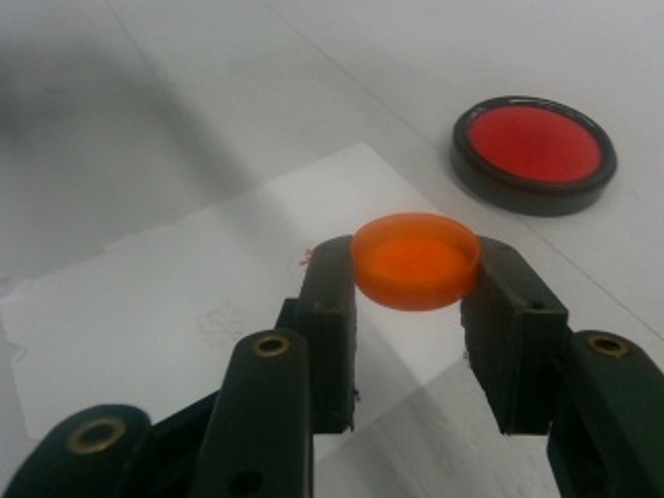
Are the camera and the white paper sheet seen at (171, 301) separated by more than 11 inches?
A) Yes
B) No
B
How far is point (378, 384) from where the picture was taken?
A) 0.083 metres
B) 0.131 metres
B
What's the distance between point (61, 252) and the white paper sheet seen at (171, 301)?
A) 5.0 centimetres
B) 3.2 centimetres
A
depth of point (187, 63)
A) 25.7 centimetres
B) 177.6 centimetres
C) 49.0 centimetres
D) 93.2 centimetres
A
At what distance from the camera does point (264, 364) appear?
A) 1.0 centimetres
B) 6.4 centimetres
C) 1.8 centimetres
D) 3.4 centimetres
B
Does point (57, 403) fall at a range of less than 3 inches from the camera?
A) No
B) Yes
A
